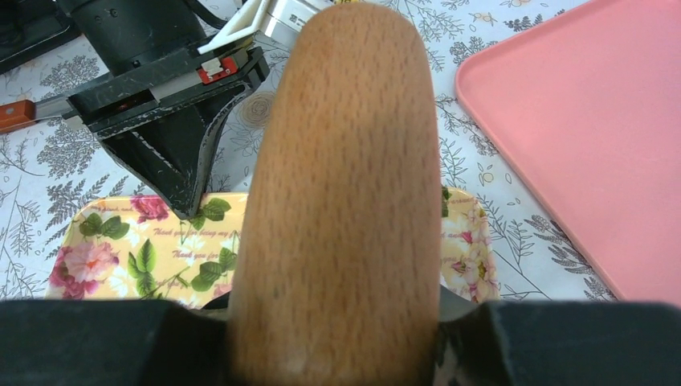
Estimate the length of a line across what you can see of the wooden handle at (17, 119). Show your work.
Real size: about 2.5 cm
Opposite edges: (17, 101), (17, 129)
Size in pixels = 129 - 101 = 28 px
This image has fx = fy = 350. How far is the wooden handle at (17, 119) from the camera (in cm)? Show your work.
Depth = focal length * real size / size in pixels = 350 * 2.5 / 28 = 31.2 cm
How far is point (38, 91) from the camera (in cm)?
33.7
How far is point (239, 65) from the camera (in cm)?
17.7
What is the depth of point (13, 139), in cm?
31.5
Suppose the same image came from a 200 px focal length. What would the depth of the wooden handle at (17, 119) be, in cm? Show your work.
Depth = focal length * real size / size in pixels = 200 * 2.5 / 28 = 17.9 cm
